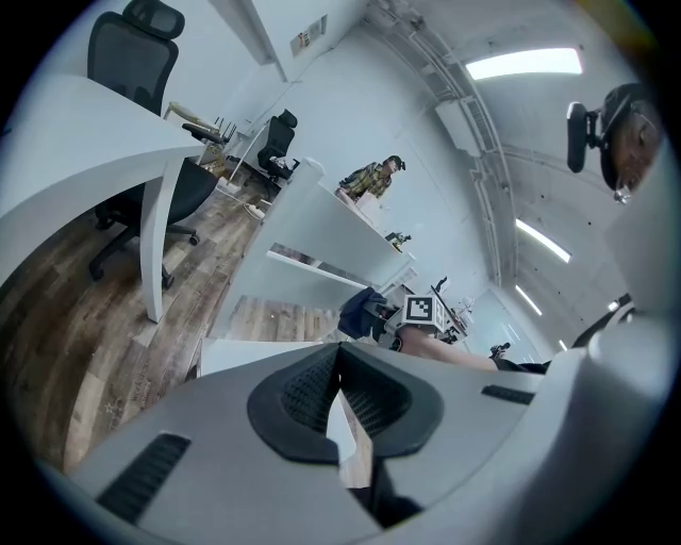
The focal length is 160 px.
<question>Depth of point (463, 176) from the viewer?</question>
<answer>254.1 centimetres.</answer>
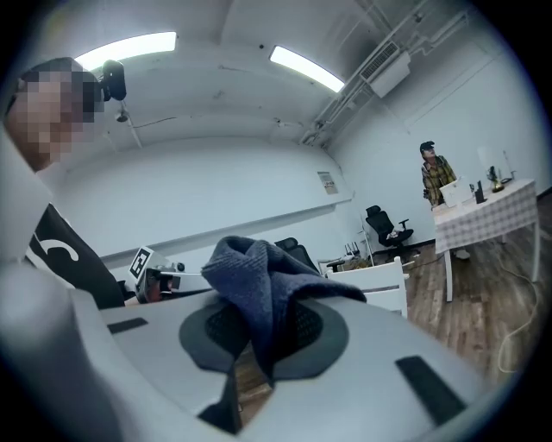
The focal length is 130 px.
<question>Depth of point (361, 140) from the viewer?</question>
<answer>225.5 centimetres.</answer>
